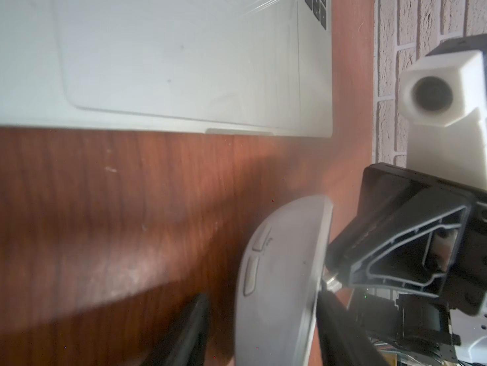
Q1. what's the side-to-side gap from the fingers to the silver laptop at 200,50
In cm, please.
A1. 2.5 cm to the left.

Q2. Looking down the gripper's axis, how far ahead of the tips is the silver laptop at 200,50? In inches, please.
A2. About 1.4 in.

